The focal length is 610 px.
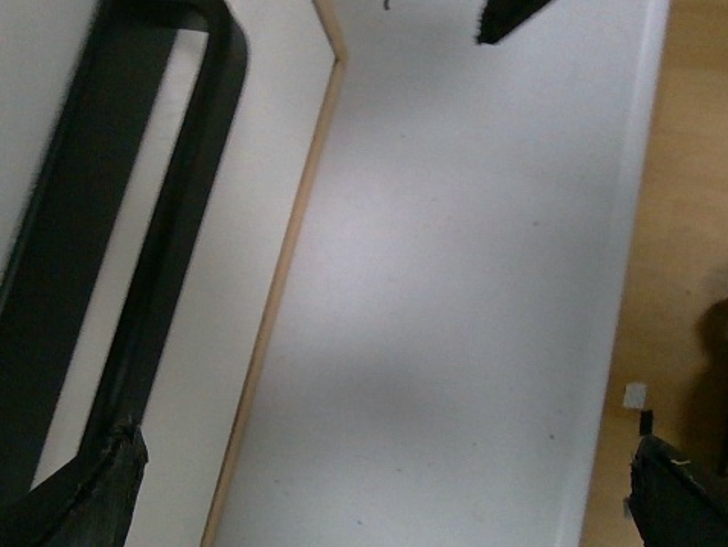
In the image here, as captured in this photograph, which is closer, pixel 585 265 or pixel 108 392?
pixel 108 392

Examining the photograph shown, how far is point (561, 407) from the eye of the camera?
26.9 cm

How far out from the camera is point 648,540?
0.096 m

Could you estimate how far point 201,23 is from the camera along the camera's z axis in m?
0.156

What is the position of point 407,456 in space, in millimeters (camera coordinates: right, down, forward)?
(20, 84, 276)

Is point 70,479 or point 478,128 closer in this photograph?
point 70,479

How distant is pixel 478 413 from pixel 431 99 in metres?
0.159

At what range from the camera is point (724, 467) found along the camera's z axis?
86.3 centimetres

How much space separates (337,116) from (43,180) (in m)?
0.211

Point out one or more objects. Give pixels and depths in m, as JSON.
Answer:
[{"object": "handle", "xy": [175, 232], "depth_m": 0.135}]

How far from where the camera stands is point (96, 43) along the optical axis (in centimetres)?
14.3

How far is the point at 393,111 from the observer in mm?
321

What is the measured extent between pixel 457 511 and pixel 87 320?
18.4 centimetres

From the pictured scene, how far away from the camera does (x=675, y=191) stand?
100.6 cm

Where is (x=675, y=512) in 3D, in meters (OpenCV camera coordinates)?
(0.046, 0.035, 0.090)

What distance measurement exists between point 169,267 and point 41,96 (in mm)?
48

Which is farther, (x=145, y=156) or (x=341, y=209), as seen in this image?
(x=341, y=209)

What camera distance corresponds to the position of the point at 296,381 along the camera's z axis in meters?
0.295
